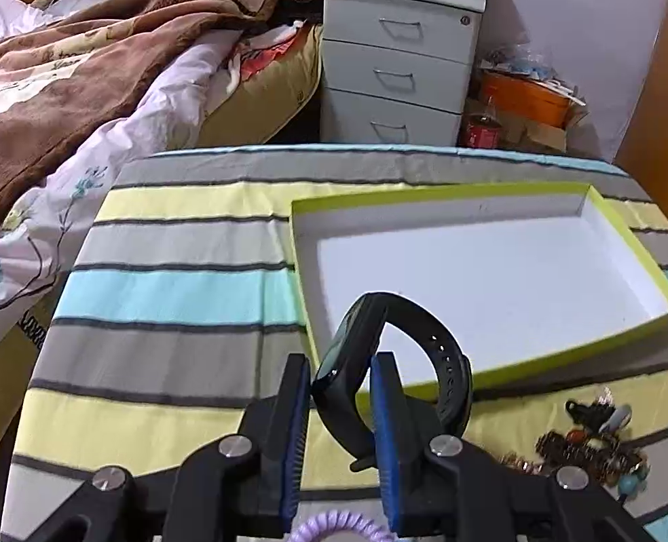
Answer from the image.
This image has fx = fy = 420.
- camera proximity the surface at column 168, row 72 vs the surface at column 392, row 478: the surface at column 392, row 478
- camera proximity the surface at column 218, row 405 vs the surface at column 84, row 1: the surface at column 218, row 405
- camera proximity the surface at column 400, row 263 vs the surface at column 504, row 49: the surface at column 400, row 263
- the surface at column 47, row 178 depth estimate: 18 inches
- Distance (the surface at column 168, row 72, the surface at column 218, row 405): 25 inches
